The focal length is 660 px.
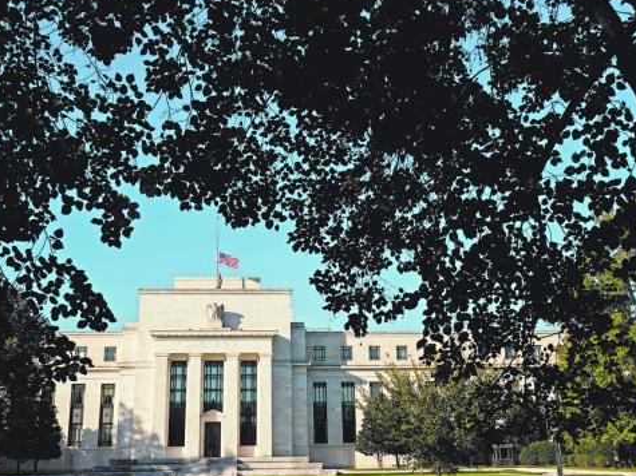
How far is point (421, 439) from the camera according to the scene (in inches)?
1318

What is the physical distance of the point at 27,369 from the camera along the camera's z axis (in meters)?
10.0

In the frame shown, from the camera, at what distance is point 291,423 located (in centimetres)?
7738

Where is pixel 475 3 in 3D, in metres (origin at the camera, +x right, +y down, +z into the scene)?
(2.79, -4.15, 11.73)

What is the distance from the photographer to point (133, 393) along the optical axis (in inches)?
3043

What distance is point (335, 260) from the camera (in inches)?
547

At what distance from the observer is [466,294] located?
38.0 ft

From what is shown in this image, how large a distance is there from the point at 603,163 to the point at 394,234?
13.9 feet

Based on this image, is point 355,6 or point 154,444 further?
point 154,444

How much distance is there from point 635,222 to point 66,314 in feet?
27.2

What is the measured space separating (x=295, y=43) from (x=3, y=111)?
4.50m

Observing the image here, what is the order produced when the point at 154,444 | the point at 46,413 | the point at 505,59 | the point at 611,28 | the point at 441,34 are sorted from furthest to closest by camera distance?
the point at 154,444, the point at 46,413, the point at 505,59, the point at 441,34, the point at 611,28

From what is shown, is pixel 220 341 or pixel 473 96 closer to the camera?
pixel 473 96

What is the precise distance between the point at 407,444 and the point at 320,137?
25.4m

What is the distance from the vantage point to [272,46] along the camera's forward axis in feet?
35.1

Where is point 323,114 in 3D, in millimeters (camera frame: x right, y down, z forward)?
(85, -2011, 10732)

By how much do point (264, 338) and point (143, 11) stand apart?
6795 cm

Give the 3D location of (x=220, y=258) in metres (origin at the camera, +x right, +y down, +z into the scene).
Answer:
(-11.00, 2.34, 73.86)

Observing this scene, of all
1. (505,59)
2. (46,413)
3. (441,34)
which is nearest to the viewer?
(441,34)

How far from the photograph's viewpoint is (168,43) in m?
10.8

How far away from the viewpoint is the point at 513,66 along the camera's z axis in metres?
11.6

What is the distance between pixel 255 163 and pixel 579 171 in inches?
229

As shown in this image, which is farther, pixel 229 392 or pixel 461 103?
pixel 229 392
